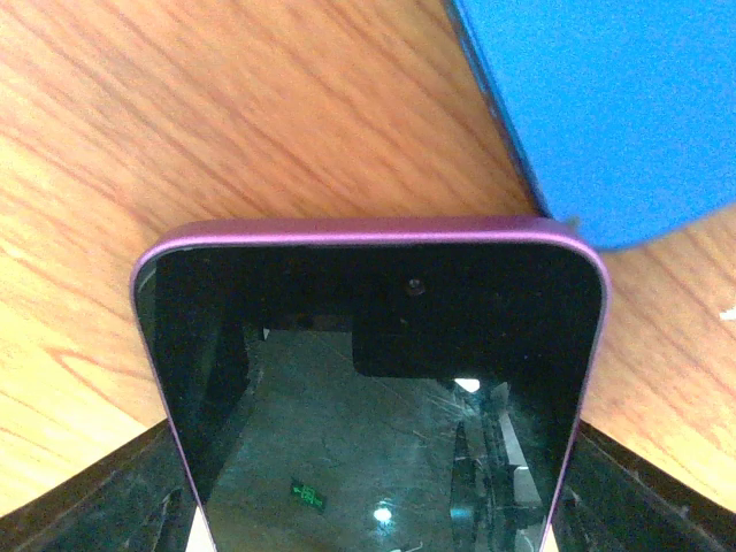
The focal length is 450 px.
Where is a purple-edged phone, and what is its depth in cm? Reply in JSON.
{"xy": [372, 380], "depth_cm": 7.4}
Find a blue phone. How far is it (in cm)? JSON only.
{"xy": [612, 94], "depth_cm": 5.5}
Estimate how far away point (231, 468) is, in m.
0.085
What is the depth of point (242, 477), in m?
0.086
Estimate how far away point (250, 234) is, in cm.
6.3
